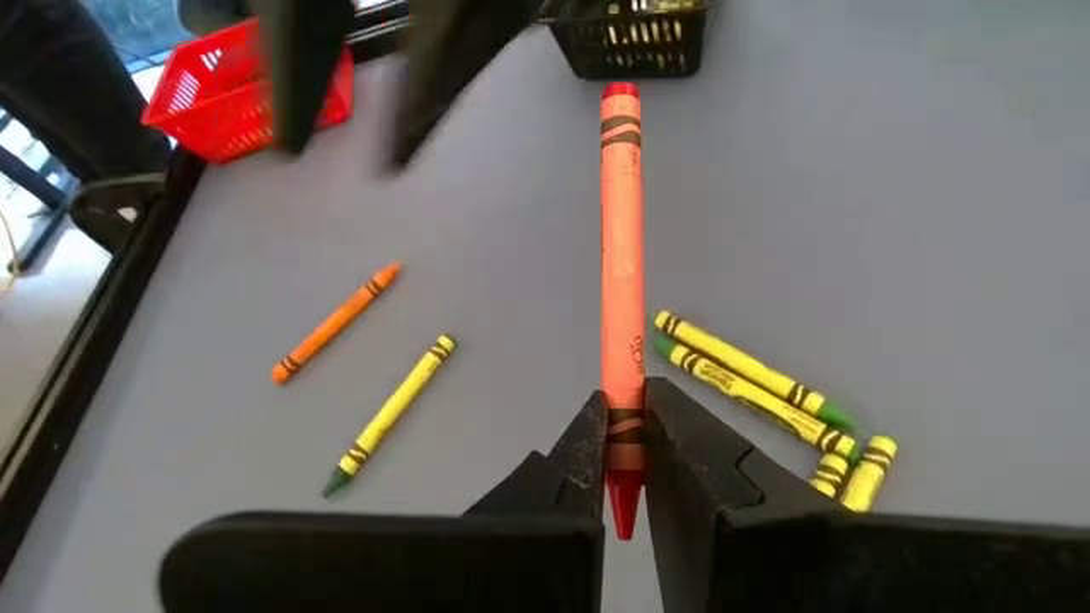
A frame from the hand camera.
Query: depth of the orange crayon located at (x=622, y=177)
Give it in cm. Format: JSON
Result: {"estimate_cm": 10.7}
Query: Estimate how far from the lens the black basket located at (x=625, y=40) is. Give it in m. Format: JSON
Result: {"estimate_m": 0.353}
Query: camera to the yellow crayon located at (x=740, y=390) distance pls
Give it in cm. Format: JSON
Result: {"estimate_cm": 22.2}
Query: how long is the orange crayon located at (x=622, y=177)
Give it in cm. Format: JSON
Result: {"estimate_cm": 8.6}
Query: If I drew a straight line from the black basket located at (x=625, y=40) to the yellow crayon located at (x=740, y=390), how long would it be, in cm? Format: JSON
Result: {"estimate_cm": 24.6}
